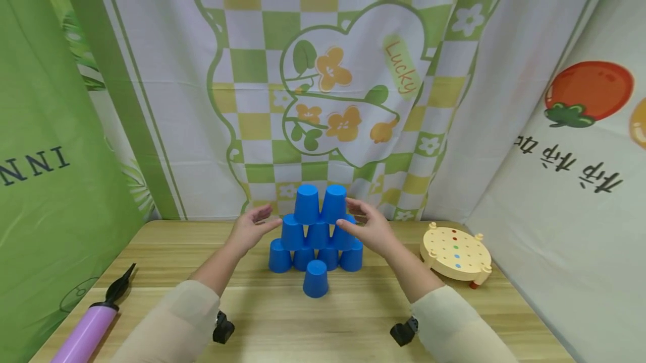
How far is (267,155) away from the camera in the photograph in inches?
24.64

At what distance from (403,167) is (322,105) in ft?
1.001

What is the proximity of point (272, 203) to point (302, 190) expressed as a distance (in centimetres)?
23.5

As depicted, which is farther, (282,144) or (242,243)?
(282,144)

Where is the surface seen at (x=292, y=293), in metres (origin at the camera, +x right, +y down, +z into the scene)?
(-0.063, 0.292, 0.571)

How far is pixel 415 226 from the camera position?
83.4 cm

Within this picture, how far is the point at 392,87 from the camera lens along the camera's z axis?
516 mm

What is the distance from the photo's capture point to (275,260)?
59.5 centimetres

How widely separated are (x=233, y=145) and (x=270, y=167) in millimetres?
110

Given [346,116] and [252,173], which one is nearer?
[346,116]

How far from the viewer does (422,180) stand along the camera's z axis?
0.688 meters

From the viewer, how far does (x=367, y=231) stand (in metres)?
0.428

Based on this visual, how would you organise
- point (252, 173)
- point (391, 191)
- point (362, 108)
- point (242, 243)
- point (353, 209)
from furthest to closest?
point (391, 191) → point (252, 173) → point (362, 108) → point (353, 209) → point (242, 243)

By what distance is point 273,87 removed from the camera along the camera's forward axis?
21.46 inches

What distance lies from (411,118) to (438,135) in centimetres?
8.5

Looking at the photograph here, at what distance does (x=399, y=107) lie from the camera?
531mm

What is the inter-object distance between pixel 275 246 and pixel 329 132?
33.3 cm

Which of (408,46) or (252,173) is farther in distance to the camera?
(252,173)

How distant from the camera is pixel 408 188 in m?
0.715

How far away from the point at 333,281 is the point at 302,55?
0.578 m

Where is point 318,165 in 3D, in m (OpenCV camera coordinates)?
(-0.002, -0.047, 0.669)

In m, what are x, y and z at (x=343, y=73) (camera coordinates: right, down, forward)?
(0.050, -0.248, 0.504)

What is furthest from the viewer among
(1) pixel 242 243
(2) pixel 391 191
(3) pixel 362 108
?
(2) pixel 391 191
